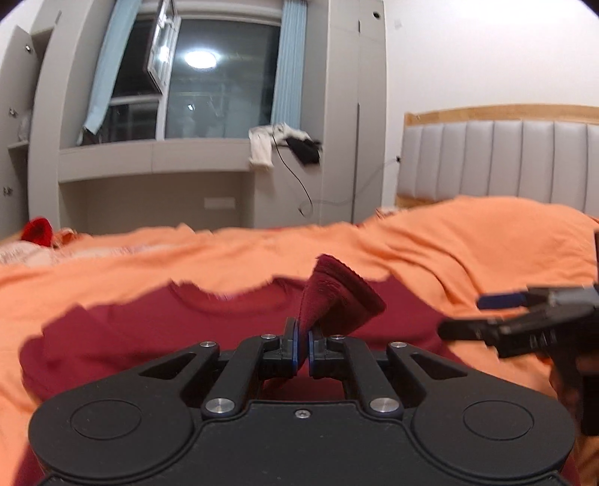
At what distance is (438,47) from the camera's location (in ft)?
4.407

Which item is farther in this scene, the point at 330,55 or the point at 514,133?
the point at 330,55

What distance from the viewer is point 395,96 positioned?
1.851m

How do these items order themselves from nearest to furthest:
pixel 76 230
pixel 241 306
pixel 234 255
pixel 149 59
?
pixel 241 306 < pixel 234 255 < pixel 149 59 < pixel 76 230

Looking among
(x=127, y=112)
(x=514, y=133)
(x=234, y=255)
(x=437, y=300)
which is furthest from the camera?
(x=127, y=112)

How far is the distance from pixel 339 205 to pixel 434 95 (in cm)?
106.8

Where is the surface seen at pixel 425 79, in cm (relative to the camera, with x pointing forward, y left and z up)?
(154.1, -81.8, 127.6)

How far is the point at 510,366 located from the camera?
0.749ft

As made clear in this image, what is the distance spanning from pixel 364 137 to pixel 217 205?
1275 mm

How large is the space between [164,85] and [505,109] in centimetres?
247.2

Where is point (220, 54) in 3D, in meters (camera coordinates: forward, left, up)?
(2.057, 0.841, 1.992)

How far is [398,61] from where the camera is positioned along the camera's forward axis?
1728 millimetres

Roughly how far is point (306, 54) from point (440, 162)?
5.291ft

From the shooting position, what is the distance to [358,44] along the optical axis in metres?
1.744

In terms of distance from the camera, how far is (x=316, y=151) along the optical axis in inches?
71.70

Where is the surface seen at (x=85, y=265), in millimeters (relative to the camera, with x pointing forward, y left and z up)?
(422, 432, -6)

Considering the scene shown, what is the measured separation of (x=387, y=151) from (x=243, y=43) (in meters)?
1.799

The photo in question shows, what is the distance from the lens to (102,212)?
5.906ft

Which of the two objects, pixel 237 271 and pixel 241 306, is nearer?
pixel 241 306

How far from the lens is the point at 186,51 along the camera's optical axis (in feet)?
6.234

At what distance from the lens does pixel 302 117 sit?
211.7 centimetres

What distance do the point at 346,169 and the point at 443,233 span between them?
1509 mm

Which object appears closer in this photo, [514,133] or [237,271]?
[237,271]
